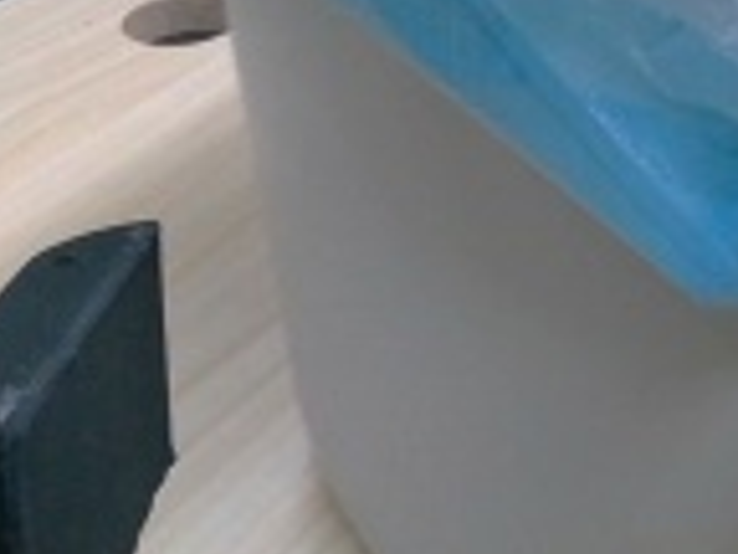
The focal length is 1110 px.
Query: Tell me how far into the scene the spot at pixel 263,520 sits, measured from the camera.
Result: 9.8 inches.
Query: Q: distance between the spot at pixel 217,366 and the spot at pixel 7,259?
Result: 3.3 inches.
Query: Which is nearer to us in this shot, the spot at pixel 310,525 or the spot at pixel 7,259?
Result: The spot at pixel 310,525.
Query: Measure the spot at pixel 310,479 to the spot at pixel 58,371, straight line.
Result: 7.2 inches.
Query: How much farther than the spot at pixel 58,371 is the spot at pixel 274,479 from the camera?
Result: 7.1 inches.
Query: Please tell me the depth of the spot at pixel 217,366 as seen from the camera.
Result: 11.3 inches.
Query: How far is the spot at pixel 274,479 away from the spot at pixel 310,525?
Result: 0.7 inches.
